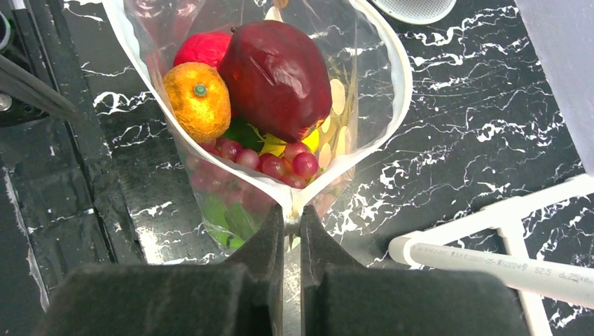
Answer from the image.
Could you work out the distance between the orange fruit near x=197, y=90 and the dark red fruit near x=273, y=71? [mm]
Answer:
Roughly 48 mm
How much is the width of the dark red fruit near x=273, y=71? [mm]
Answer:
Roughly 78 mm
